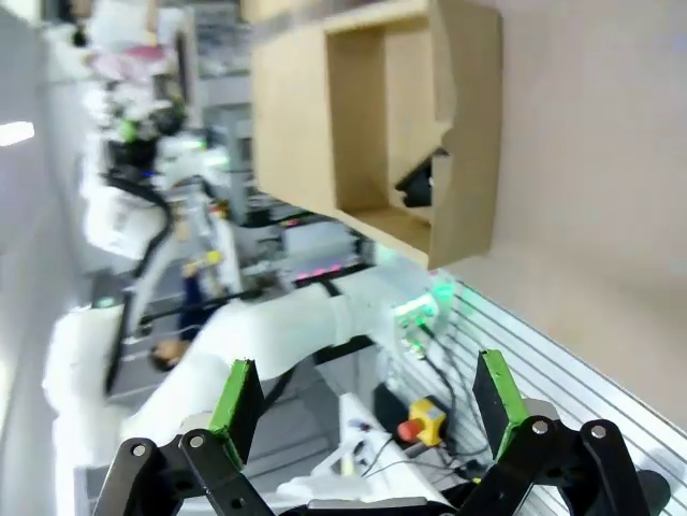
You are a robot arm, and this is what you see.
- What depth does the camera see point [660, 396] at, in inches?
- about 9.2 in
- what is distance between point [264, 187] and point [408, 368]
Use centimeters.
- about 50.5 cm
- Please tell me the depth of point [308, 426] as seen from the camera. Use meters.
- about 3.512 m
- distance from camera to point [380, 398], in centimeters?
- about 104.1 cm
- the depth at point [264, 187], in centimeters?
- about 60.6 cm
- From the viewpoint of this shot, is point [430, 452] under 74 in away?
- yes
